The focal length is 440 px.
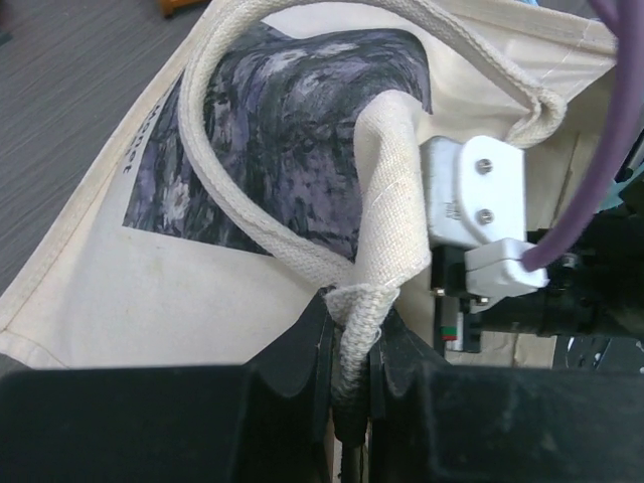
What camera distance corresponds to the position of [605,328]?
0.647ft

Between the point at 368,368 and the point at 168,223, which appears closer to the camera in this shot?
the point at 368,368

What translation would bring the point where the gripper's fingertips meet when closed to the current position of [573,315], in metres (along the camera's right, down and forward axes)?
(0.112, 0.017, 0.051)

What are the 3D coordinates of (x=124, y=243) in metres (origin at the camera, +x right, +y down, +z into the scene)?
(-0.108, 0.001, 0.248)

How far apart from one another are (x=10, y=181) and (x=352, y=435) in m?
0.457

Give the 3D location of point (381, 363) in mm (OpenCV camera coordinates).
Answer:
(11, 23, 82)

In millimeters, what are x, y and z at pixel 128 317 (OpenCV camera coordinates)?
(-104, 41, 242)

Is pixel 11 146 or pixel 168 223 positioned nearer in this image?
pixel 168 223

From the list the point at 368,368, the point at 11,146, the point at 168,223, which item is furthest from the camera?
the point at 11,146

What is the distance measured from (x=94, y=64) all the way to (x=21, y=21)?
101mm

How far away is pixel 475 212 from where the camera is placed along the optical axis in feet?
0.477

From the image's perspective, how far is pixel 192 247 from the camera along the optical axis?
23.6 cm

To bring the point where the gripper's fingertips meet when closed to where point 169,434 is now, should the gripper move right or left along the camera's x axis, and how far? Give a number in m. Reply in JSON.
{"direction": "left", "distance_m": 0.020}

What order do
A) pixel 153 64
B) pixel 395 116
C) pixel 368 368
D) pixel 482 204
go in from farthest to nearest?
1. pixel 153 64
2. pixel 482 204
3. pixel 395 116
4. pixel 368 368

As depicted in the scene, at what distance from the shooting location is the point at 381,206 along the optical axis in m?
0.112

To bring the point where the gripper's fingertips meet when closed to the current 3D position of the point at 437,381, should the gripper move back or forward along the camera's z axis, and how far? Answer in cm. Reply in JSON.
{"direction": "back", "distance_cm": 11.5}

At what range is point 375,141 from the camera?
0.126 metres

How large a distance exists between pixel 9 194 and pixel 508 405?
1.636 feet

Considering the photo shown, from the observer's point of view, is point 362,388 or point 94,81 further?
point 94,81

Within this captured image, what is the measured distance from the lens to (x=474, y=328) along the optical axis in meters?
0.188

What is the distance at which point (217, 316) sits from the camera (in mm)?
233

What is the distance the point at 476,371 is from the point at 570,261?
19.4cm

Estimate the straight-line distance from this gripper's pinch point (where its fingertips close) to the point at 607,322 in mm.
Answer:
135

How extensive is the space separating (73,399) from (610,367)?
456 mm

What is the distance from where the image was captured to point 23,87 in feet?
1.540

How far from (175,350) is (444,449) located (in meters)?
0.229

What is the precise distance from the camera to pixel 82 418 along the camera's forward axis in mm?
33
